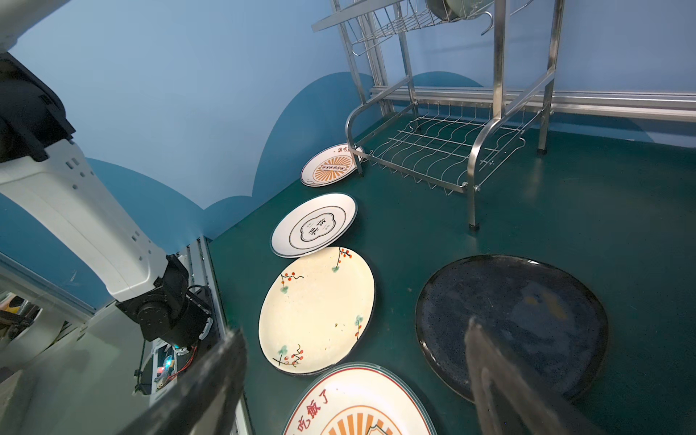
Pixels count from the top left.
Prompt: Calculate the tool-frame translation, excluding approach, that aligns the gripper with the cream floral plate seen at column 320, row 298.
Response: Left by 0.046 m, then down by 0.231 m.

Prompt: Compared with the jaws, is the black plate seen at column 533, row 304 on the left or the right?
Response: Right.

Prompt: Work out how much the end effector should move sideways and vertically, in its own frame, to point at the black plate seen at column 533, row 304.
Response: Right by 0.221 m, then down by 0.149 m.

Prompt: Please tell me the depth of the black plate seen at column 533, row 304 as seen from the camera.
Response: 0.291 m.

